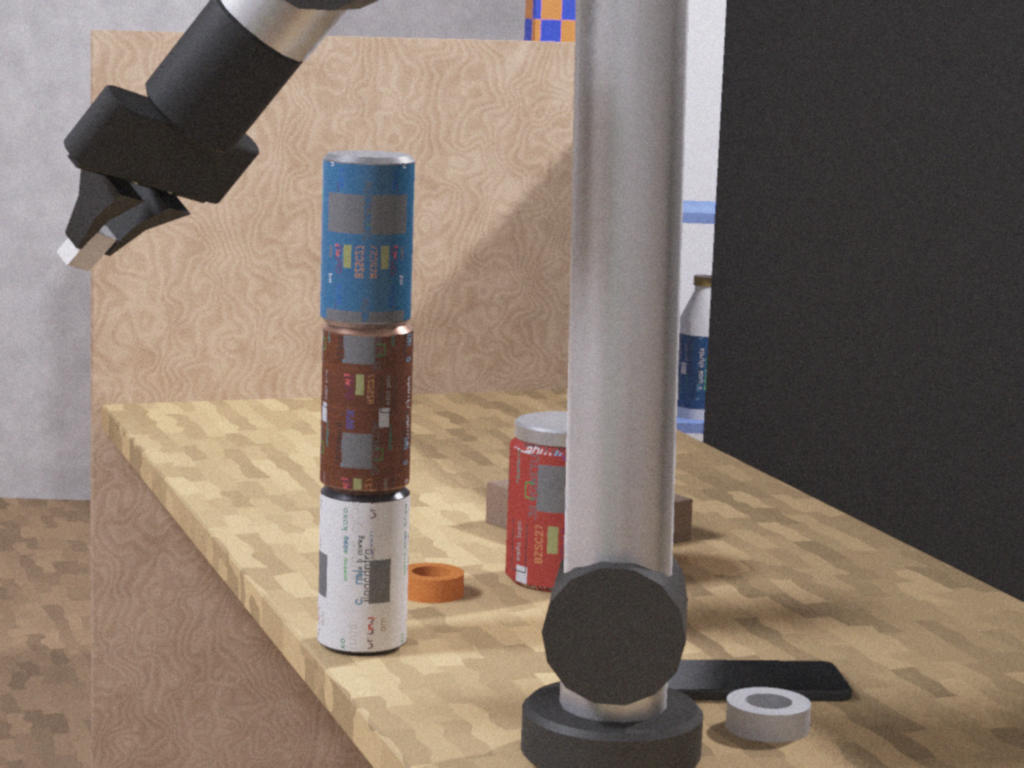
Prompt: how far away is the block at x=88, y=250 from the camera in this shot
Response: about 4.4 ft

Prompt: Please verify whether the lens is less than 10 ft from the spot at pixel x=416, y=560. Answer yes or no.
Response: yes

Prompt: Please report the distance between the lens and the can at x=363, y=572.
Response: about 5.1 ft

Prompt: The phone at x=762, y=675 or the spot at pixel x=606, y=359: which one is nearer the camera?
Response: the spot at pixel x=606, y=359

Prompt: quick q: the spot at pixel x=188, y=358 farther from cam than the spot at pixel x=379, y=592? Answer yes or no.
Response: yes

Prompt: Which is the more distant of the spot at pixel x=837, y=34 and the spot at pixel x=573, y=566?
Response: the spot at pixel x=837, y=34

